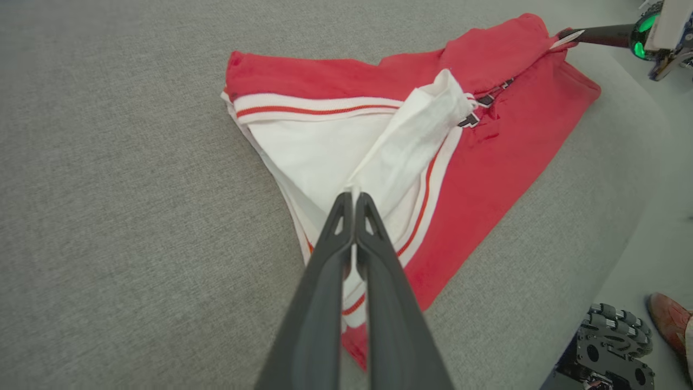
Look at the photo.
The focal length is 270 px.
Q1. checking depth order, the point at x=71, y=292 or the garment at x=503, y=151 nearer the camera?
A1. the point at x=71, y=292

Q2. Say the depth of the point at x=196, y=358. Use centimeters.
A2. 12.5 cm

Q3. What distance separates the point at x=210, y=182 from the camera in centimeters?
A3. 16.1 cm

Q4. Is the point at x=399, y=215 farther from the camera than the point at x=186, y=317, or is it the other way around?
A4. the point at x=399, y=215

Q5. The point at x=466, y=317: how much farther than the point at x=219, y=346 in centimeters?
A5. 4.4 cm

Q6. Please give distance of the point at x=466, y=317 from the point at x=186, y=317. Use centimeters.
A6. 16.8 cm

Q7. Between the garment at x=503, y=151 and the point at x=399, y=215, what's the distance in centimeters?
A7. 12.9 cm

